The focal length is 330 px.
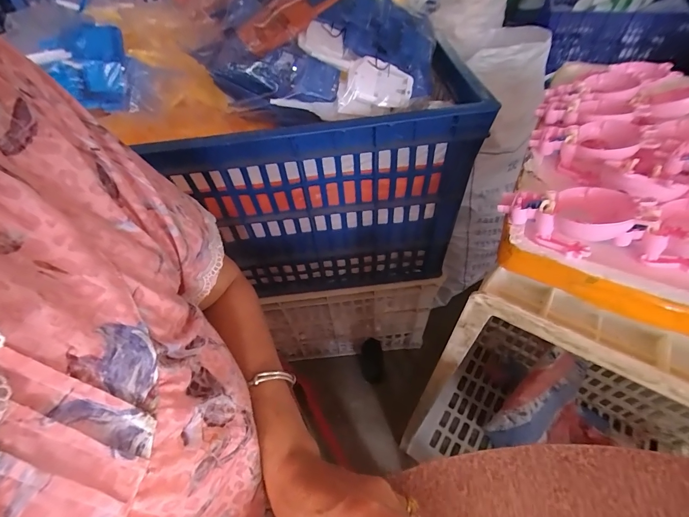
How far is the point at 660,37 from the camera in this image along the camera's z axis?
1.91 metres

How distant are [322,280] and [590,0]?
2.36 m

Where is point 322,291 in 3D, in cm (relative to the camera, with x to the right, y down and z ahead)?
(-5.1, 7.9, 77.3)

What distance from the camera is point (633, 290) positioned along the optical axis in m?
0.24

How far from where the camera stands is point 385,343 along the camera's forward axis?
1.08 m

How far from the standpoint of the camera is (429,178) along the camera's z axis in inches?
21.55

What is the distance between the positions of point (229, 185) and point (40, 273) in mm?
406

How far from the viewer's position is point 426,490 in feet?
0.90

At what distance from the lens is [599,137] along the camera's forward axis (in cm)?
34.0

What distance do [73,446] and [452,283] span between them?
3.656 ft

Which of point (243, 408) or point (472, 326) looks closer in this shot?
point (243, 408)

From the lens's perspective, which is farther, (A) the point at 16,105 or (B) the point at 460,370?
(B) the point at 460,370

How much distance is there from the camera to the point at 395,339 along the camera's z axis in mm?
1066

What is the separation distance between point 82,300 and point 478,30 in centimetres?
162.9

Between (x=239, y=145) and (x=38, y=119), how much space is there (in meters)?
0.32

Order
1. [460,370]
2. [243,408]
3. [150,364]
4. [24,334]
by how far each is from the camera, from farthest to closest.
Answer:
[460,370] → [243,408] → [150,364] → [24,334]

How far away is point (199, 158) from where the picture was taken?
47.5 cm

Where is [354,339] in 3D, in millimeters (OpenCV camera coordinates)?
(33, 259, 1044)

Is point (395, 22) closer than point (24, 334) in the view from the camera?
No

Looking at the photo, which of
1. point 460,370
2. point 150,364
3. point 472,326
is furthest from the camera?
point 460,370

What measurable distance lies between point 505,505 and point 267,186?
0.49 meters

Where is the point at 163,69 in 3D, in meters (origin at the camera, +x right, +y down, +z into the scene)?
(-0.306, -0.320, 0.553)

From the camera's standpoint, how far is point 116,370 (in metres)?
0.16
